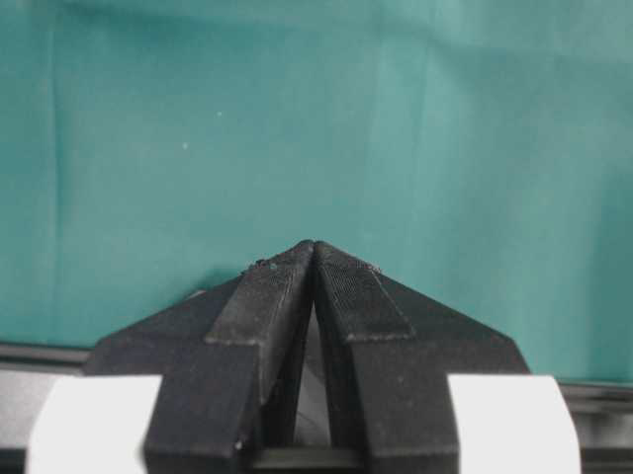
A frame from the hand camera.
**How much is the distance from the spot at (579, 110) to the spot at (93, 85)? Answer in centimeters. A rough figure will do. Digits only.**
33

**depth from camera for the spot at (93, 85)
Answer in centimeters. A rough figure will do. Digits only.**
40

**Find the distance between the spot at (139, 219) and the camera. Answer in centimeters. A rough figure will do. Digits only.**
42

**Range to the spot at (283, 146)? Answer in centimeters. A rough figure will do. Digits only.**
42

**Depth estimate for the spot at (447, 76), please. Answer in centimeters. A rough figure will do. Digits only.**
42

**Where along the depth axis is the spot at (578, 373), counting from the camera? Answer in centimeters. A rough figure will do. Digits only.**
47

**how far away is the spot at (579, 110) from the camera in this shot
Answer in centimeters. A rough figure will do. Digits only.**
43

